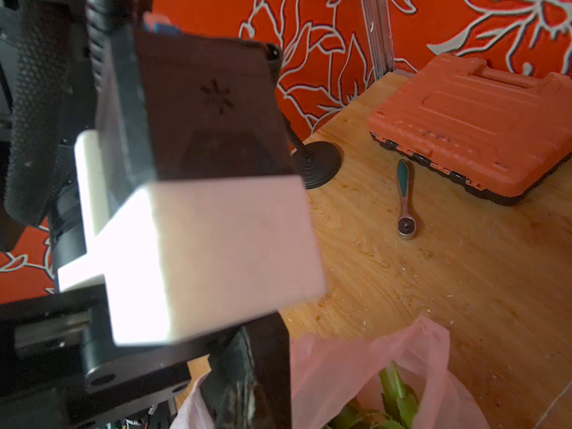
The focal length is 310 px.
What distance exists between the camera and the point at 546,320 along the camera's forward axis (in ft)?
1.288

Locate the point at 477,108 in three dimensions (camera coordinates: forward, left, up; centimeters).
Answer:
(53.1, -28.8, 15.0)

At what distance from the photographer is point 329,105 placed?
0.800 metres

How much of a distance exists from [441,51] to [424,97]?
0.146 metres

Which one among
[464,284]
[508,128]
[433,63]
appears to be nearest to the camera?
[464,284]

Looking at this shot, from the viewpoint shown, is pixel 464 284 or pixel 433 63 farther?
pixel 433 63

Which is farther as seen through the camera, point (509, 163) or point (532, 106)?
point (532, 106)

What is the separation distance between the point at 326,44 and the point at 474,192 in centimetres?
42.4

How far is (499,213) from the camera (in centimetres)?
48.4

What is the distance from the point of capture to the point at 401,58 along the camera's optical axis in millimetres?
765

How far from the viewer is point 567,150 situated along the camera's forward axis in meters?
0.465

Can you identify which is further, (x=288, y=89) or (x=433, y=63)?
(x=288, y=89)

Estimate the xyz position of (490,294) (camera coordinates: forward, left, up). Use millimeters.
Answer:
(426, -249, -93)

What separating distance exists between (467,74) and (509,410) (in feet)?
1.555

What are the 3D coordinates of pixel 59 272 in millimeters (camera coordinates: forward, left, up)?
(102, 81, -19)

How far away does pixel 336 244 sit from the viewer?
0.546m

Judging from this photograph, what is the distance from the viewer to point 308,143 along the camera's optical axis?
0.728 metres

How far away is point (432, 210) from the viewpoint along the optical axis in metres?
0.523

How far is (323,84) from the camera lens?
761mm

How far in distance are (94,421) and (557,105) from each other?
2.016 feet

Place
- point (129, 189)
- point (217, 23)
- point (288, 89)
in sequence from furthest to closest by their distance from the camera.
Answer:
1. point (288, 89)
2. point (217, 23)
3. point (129, 189)

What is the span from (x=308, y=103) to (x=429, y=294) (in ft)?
1.595

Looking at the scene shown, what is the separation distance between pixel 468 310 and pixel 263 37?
0.557 m
